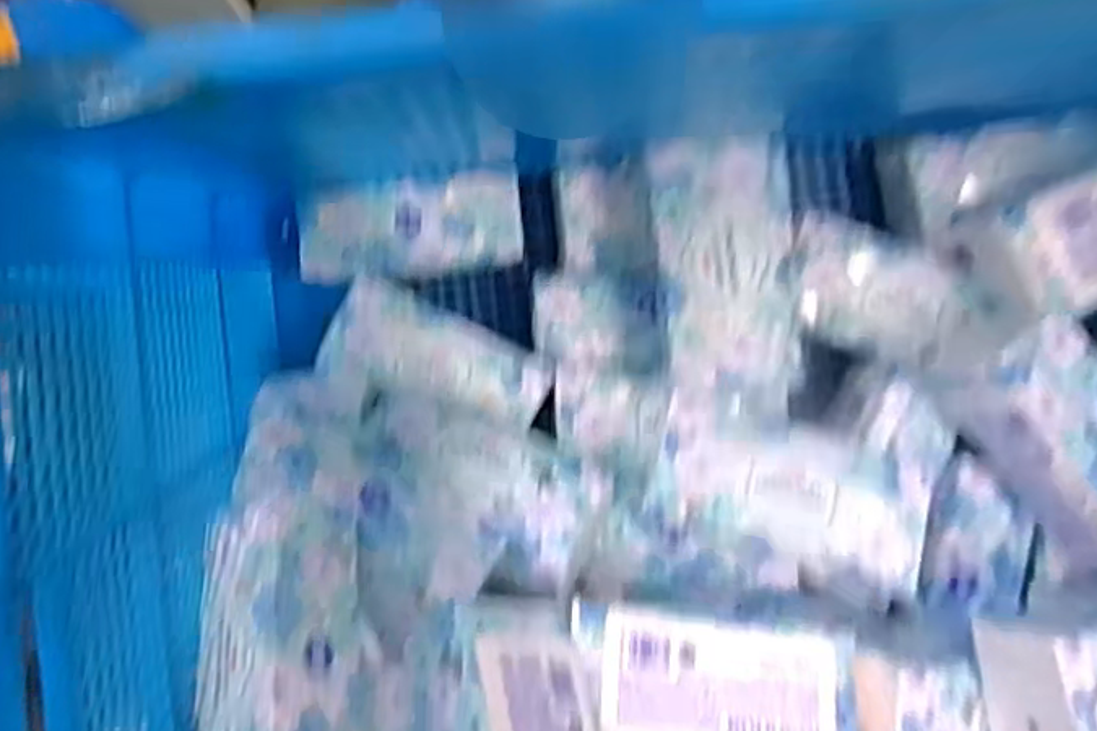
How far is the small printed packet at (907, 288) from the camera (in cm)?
72.5
